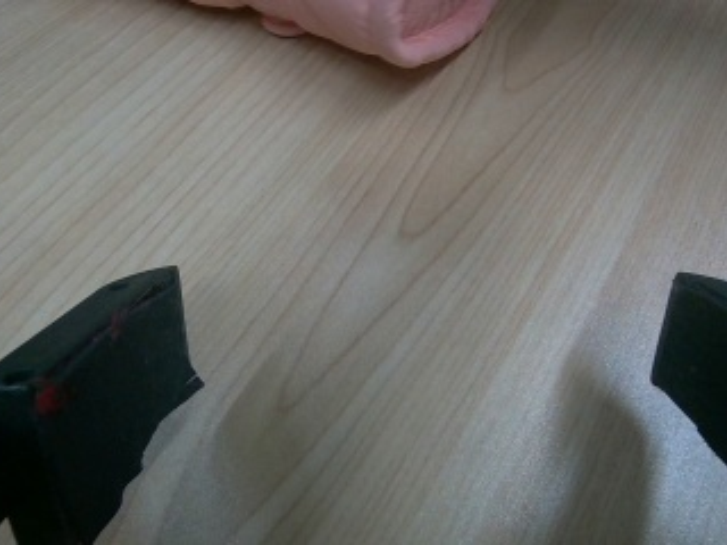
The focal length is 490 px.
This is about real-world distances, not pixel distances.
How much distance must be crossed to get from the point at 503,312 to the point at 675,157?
66mm

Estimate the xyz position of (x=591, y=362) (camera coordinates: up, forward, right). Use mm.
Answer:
(-19, 104, 49)

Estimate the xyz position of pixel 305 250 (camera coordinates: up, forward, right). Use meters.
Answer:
(0.005, 0.122, -0.014)

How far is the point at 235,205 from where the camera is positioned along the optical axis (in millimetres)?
130

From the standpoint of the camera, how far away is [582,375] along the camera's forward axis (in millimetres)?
103

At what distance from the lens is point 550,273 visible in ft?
0.375

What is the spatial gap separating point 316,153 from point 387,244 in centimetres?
3.6

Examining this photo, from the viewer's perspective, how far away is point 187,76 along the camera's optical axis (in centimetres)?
15.6

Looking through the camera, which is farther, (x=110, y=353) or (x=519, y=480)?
(x=519, y=480)

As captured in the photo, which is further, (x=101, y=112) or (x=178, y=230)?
(x=101, y=112)

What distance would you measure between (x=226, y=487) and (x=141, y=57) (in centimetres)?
13.8

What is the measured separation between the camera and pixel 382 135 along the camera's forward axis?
0.138 metres

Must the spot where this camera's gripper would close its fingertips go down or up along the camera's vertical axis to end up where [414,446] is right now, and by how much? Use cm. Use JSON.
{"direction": "down", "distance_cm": 2.9}

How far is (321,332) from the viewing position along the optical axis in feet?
0.367

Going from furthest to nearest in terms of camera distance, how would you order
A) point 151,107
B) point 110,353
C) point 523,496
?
point 151,107 > point 523,496 > point 110,353

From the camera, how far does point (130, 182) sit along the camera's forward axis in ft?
0.449

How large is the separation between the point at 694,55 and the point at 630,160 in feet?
0.156

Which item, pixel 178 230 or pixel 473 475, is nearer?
pixel 473 475

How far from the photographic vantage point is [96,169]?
0.460 feet

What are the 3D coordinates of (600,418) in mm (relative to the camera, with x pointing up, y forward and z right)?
(-30, 99, 48)

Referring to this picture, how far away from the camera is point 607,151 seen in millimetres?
129

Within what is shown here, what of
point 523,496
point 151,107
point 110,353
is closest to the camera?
point 110,353

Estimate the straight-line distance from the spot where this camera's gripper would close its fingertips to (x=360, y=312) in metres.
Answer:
0.014

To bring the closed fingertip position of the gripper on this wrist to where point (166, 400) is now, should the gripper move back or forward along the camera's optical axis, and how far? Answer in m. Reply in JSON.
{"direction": "back", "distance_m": 0.030}

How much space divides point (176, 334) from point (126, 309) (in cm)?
1.4

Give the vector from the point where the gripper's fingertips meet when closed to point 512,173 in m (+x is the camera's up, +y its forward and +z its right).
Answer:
(0.032, 0.016, 0.026)
